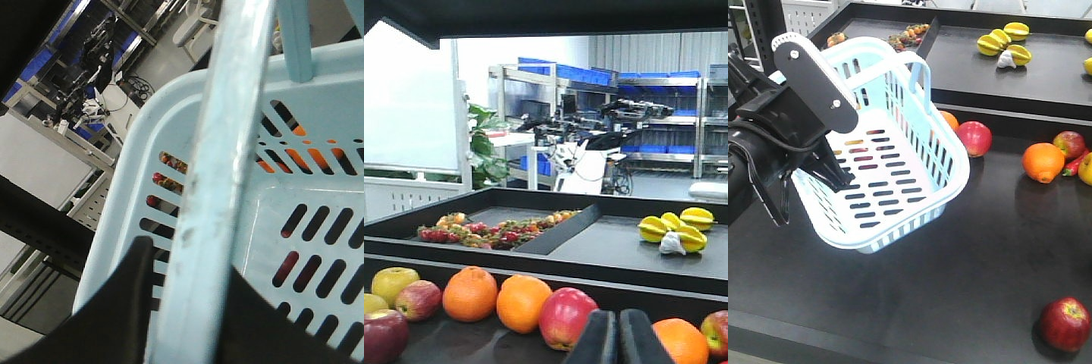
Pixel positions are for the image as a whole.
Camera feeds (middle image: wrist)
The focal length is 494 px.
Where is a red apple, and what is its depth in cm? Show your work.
Position in the image: (566, 317)
Opposite edges: (546, 343), (581, 290)
Span in the image = √((581 − 546)² + (343 − 290)²) = 64 px
Real span ≈ 9.3 cm
Depth = focal length × real span ÷ span in the image = 494 × 9.3 ÷ 64 = 71.8 cm
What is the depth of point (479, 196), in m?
1.709
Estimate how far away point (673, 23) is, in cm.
114.5
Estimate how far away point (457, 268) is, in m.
0.926
